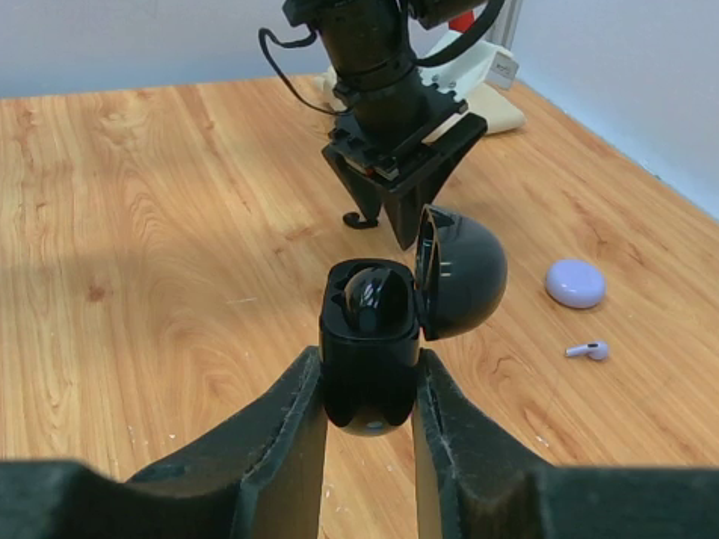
(1) How much further from the lens than the surface at [364, 530] is the surface at [382, 8] (meters)? Roughly is fine. Format: JSON
Solution: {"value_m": 0.06}
(2) How much further from the lens than the surface at [160, 207] is the surface at [59, 55] (meters)? Roughly is fine. Format: JSON
Solution: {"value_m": 0.15}
(3) How much further from the lens than the surface at [237, 400] is the surface at [188, 305] (meters)? Roughly is fine. Format: JSON
Solution: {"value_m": 0.06}
(4) Estimate the distance from the camera to the surface at [53, 420]. Answer in meters. Roughly is fine. Format: JSON
Solution: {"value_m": 0.36}
(5) Length of the straight line joining the surface at [59, 55] and the surface at [237, 400] (meters)? Roughly is fine. Format: JSON
Solution: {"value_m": 0.51}
